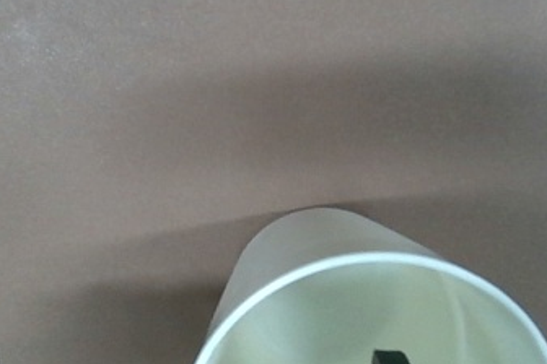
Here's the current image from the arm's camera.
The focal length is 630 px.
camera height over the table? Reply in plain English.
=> It's 20.1 centimetres up.
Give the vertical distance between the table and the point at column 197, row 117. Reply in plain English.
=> Its height is 0.0 centimetres.
